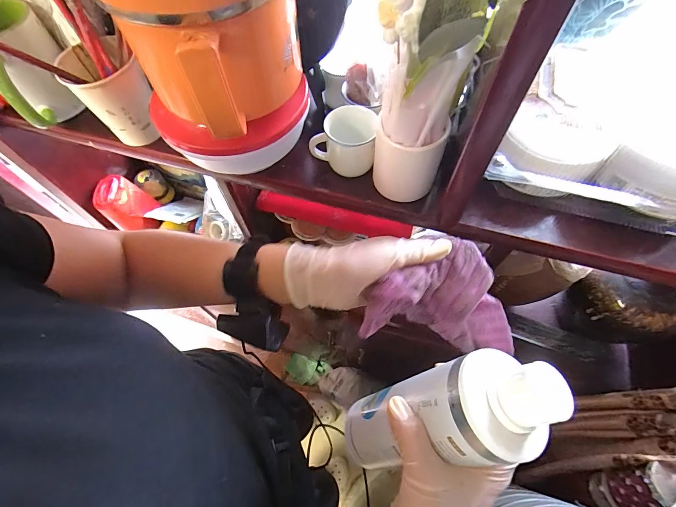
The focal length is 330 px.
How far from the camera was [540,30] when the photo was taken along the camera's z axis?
0.565 feet

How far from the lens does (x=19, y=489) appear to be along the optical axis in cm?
13.1

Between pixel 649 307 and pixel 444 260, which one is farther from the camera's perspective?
pixel 649 307

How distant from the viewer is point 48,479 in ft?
0.460

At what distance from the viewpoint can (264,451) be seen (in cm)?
33.3

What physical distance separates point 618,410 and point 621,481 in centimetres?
11.1

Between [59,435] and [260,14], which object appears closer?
[59,435]

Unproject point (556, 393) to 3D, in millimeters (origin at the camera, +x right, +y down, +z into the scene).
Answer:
(115, 74, 175)

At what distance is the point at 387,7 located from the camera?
215 mm

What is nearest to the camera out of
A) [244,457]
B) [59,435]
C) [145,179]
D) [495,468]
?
[59,435]

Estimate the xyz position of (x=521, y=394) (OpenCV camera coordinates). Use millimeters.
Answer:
(99, 76, 180)

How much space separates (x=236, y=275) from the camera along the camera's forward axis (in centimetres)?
31.6

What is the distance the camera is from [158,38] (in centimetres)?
22.1

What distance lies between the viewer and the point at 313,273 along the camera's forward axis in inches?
11.23

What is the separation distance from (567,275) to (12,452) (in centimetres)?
53.0

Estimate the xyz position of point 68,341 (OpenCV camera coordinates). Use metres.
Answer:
(-0.144, 0.047, 0.178)

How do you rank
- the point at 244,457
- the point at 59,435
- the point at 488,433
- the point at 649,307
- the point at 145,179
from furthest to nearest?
the point at 145,179 > the point at 649,307 > the point at 244,457 > the point at 488,433 > the point at 59,435

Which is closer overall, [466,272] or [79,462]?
[79,462]

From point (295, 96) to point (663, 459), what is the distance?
56.6 cm

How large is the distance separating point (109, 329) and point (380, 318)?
20.0 cm

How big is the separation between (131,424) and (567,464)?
2.018 feet

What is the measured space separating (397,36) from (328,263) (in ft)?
0.579

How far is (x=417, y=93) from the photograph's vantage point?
0.738 feet
